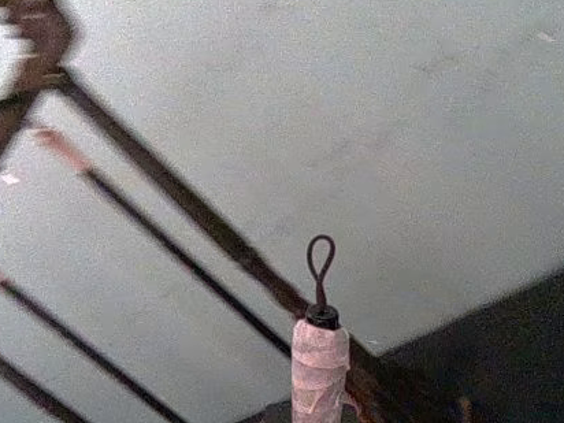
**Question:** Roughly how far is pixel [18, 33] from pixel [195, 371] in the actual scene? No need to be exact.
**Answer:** 46 centimeters.

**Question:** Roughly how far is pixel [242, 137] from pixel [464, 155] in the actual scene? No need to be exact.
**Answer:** 17 centimeters.

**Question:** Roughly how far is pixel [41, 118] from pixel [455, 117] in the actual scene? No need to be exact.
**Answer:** 34 centimeters.

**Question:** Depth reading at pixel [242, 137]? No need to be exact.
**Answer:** 43 centimeters.

